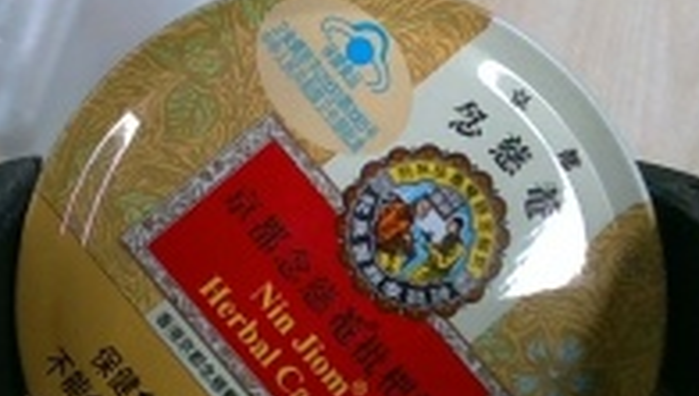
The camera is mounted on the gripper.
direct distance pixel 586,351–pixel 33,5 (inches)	8
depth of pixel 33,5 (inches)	9
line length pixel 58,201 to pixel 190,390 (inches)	1
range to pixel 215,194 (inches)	3
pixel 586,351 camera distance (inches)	3
